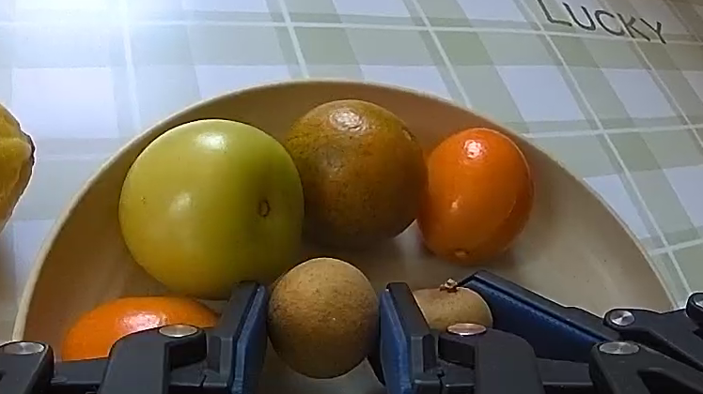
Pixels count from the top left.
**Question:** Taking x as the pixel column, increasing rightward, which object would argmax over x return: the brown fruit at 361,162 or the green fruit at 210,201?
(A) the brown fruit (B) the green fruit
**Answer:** A

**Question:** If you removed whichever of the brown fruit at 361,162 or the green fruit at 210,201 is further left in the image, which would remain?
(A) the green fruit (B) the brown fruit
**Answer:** B

